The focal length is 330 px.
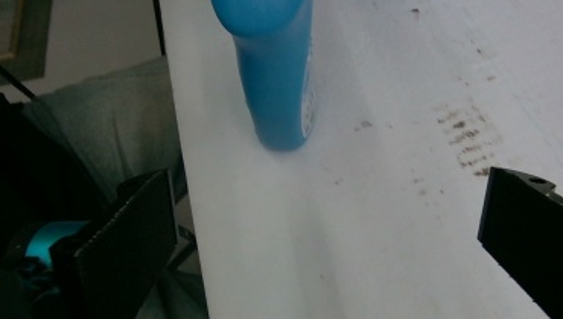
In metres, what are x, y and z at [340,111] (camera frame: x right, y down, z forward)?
(0.053, -0.043, 0.297)

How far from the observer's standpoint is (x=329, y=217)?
26.1 cm

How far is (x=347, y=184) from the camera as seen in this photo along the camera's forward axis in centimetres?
27.0

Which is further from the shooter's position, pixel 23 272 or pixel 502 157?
pixel 502 157

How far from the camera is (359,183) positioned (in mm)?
270

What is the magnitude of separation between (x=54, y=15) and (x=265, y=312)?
4.965 feet

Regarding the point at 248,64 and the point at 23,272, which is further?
the point at 248,64

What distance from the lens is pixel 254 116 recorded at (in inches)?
9.05

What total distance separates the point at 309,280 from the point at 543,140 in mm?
228

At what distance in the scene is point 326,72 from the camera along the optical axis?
1.033 feet

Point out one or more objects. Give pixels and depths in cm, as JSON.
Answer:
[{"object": "bottle", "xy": [274, 63], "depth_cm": 17.7}]

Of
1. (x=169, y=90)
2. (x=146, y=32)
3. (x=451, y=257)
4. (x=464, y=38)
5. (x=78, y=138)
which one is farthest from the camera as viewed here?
(x=146, y=32)

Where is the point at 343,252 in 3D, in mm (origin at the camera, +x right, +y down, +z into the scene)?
(47, 71, 249)

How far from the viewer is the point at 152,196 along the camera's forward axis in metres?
0.085

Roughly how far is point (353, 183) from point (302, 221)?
53 millimetres

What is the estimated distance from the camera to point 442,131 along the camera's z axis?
0.920ft

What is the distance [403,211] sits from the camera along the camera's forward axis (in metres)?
0.257

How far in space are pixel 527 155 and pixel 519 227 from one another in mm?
234
